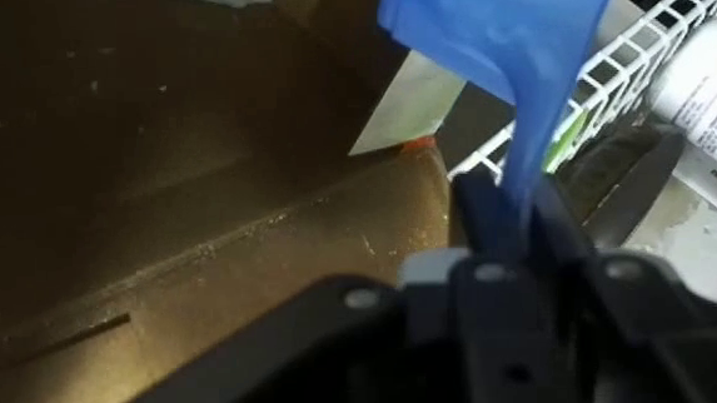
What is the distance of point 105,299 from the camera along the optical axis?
0.298m

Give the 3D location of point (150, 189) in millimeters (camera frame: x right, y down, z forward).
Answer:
(-78, -5, 343)

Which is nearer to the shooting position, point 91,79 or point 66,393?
point 66,393

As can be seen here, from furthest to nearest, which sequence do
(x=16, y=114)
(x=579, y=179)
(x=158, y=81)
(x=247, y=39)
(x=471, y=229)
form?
1. (x=579, y=179)
2. (x=247, y=39)
3. (x=158, y=81)
4. (x=16, y=114)
5. (x=471, y=229)

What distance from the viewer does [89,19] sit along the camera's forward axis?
1.354 ft

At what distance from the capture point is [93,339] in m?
0.285

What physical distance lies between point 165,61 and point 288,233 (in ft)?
0.359

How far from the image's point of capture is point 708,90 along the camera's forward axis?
61.9 cm

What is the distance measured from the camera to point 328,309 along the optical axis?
11.9 cm

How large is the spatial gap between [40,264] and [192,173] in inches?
3.14

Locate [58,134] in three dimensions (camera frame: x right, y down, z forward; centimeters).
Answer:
(-11.3, -2.5, 34.3)

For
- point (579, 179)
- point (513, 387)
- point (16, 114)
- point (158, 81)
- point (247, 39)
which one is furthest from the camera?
point (579, 179)

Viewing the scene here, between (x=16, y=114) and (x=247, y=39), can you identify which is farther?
(x=247, y=39)

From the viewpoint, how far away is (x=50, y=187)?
32.1cm

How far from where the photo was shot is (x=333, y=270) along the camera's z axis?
0.358 m

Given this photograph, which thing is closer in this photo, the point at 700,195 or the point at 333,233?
the point at 333,233

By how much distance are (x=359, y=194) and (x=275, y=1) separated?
14.5 cm

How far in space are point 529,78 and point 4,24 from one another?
292mm

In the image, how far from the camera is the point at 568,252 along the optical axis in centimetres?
14.0

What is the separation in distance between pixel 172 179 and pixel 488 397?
270 mm

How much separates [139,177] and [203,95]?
68 millimetres

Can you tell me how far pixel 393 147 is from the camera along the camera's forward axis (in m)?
0.425

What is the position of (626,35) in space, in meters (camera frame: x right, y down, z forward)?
(0.173, -0.108, 0.590)
